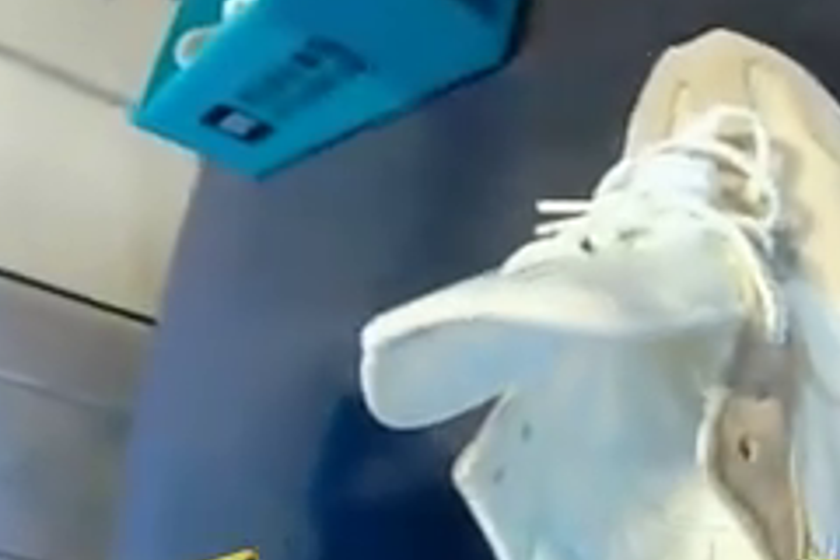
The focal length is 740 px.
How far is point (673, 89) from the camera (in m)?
0.251
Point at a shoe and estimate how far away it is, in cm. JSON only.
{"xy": [628, 533], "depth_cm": 21.0}
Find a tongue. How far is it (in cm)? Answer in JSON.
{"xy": [449, 351], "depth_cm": 14.8}
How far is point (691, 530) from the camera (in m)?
0.217
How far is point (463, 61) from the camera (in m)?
0.445
